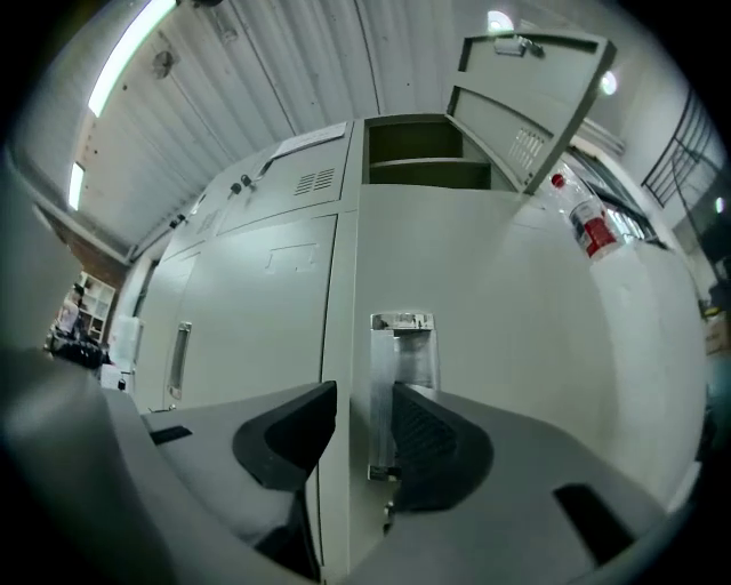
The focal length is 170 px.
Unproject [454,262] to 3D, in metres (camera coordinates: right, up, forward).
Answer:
(0.080, 0.031, 0.144)

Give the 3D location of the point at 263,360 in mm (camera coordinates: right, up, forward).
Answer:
(-101, -63, 151)

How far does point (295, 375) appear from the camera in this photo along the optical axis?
141 millimetres

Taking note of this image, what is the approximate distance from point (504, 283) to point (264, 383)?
24.5cm

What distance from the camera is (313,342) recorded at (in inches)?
5.90

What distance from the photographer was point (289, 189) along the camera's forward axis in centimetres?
26.5

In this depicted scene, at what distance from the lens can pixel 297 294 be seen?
17.3cm

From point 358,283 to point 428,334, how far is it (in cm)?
7.0

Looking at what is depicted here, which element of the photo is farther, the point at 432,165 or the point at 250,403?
the point at 432,165

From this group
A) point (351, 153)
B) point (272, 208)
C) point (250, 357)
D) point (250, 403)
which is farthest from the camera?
point (351, 153)

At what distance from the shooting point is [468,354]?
0.122 m

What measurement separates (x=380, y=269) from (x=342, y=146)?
345mm

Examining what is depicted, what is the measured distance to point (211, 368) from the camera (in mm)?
157

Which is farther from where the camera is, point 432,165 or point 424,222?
point 432,165

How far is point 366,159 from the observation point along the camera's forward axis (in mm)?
274

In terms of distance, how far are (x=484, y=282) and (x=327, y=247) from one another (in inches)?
6.53

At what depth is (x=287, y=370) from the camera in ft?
0.471
